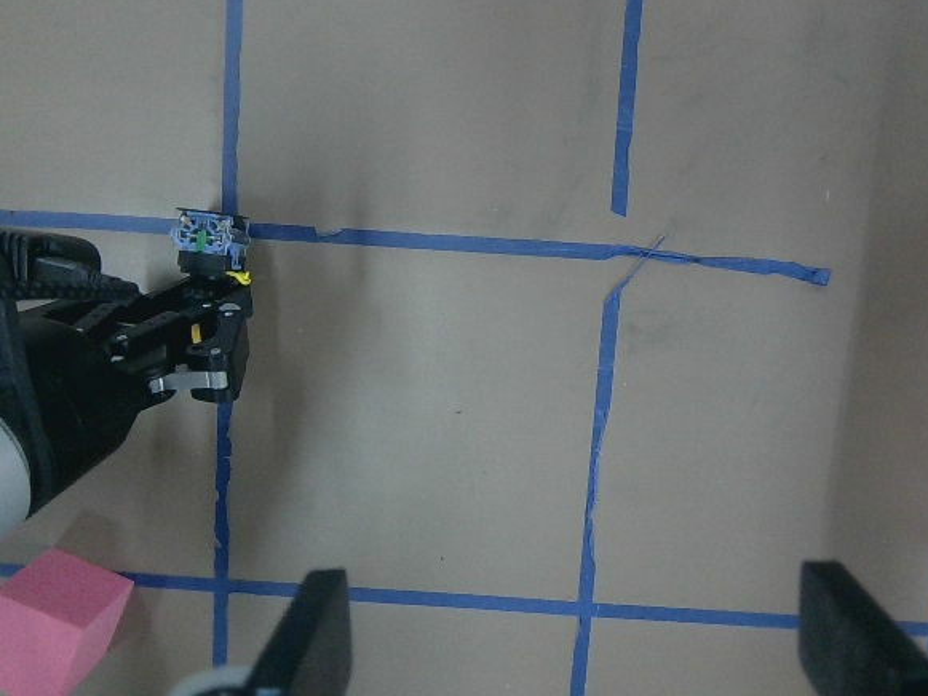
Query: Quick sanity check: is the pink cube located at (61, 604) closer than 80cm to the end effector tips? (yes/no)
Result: Yes.
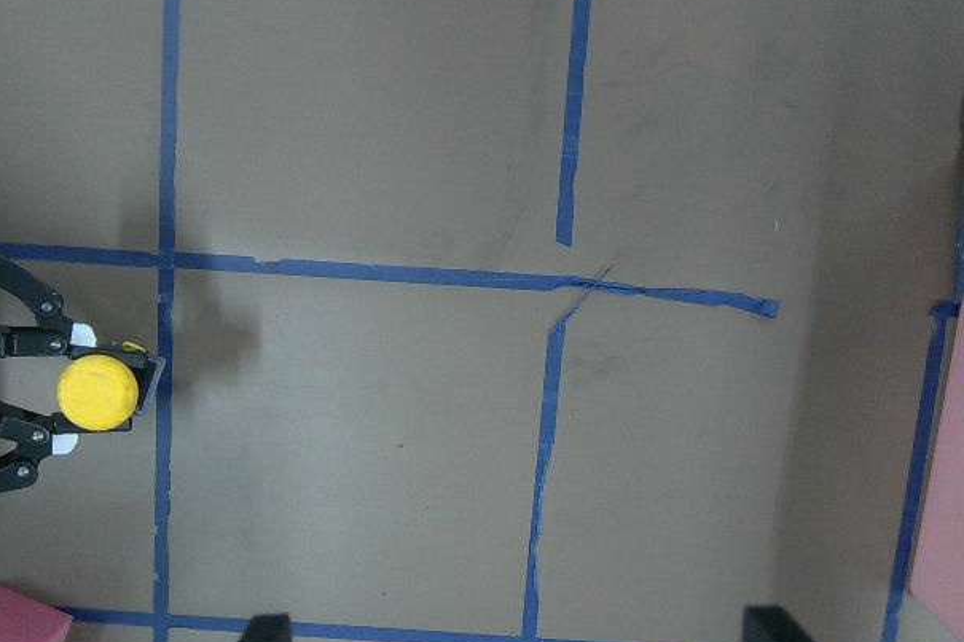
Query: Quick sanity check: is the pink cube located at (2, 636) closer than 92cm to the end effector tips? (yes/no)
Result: Yes.
